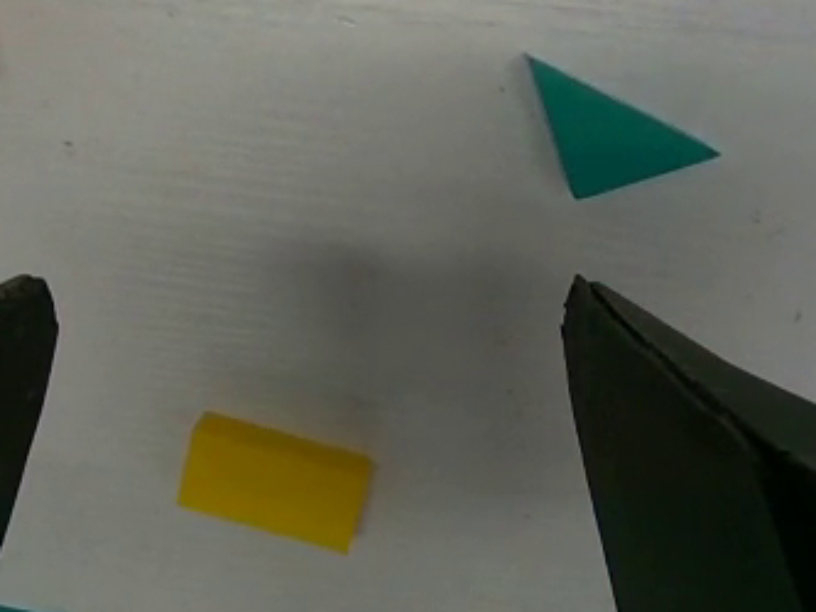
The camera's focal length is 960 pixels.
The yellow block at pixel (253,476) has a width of 3 centimeters.
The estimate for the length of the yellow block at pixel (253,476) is 5 centimeters.
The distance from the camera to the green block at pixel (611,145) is 22 centimeters.
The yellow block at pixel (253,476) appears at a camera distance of 26 centimeters.
